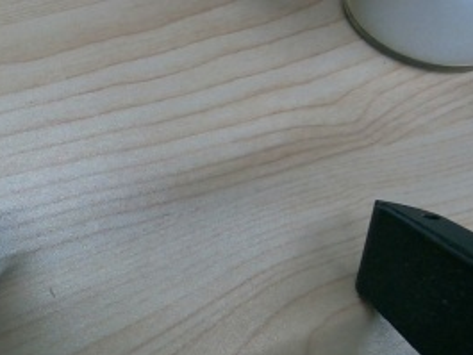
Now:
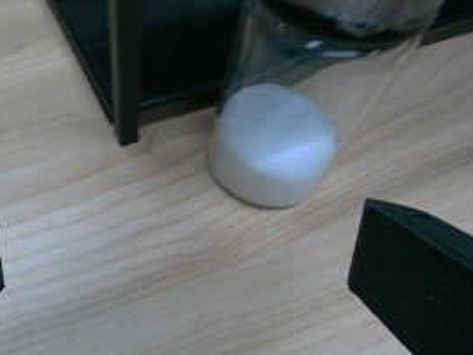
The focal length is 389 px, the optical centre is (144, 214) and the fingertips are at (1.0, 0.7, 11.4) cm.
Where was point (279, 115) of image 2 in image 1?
out of view
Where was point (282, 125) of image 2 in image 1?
out of view
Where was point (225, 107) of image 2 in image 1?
out of view
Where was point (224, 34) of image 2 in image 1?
out of view
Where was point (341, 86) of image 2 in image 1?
out of view
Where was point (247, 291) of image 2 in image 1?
[415, 177]
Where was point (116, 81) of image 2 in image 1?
out of view
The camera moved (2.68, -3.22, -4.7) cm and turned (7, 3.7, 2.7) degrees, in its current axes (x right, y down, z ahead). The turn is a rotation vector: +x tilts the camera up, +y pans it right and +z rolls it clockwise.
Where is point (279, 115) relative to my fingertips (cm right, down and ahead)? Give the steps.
Match in image 1: out of view, so can't triangulate
Estimated depth ~ 13.8 cm
Right of the camera = (x - centre x) * depth / focal length = (279 - 144) * 13.8 / 389 = 4.8 cm
Down from the camera = (y - centre y) * depth / focal length = (115 - 214) * 13.8 / 389 = -3.5 cm
From the fingertips = (right, down, depth) - fingertips = (4.8, -3.5, 13.8) - (1.0, 0.7, 11.4) = (3.8, -4.2, 2.4) cm
Between the fingers? no
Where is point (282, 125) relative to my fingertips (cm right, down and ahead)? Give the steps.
Match in image 1: out of view, so can't triangulate
Estimated depth ~ 14.1 cm
Right of the camera = (x - centre x) * depth / focal length = (282 - 144) * 14.1 / 389 = 5.0 cm
Down from the camera = (y - centre y) * depth / focal length = (125 - 214) * 14.1 / 389 = -3.2 cm
From the fingertips = (right, down, depth) - fingertips = (5.0, -3.2, 14.1) - (1.0, 0.7, 11.4) = (4.0, -3.9, 2.7) cm
Between the fingers? no
